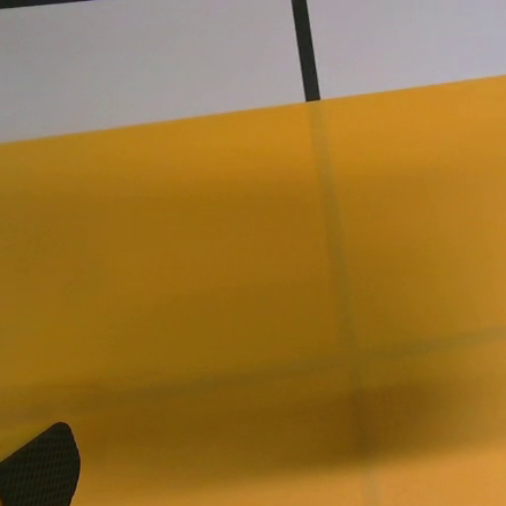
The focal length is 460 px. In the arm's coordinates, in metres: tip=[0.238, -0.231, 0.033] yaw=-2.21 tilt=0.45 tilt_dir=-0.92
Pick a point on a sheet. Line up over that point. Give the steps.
Sheet: at (247, 265)
Where the gripper would land: (282, 406)
Gap right in the picture ≈ -0.009 m
Gap up in the picture ≈ 0.037 m
Picture right, in the arm's axes = (cos(yaw), sin(yaw)) = (cos(-2.21), sin(-2.21)) = (-0.597, -0.803)
Picture up, in the arm's axes = (-sin(yaw), cos(yaw)) = (0.803, -0.597)
Move = gap right · picture right + gap up · picture up = -0.009 · (-0.597, -0.803) + 0.037 · (0.803, -0.597) = (0.035, -0.015) m
Goal = tip + move = (0.238, -0.231) + (0.035, -0.015) = (0.273, -0.246) m
Length of the move = √(0.035² + (-0.015)²) = 0.038 m
Lined up before moving (within 0.02 m)? 0.038 ≥ 0.02, so no
